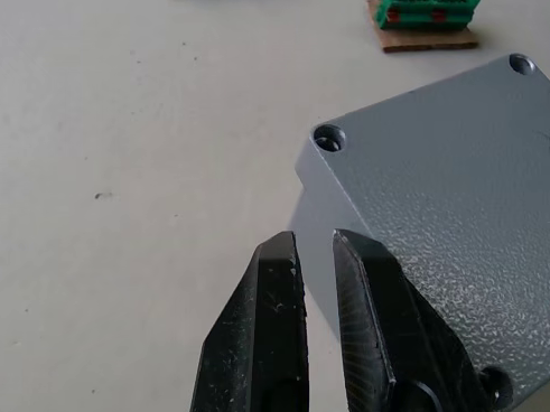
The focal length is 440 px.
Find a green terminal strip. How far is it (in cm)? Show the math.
Pixel: (419, 9)
Edges: (376, 11), (474, 9)
Size in pixels = √((474 − 376)² + (11 − 9)²) = 98 px
Real size ≈ 4.6 cm
Distance = focal length × real size / size in pixels = 440 × 4.6 / 98 = 20.7 cm
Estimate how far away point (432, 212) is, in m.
0.103
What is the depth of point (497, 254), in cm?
10.0
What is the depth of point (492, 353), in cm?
8.8
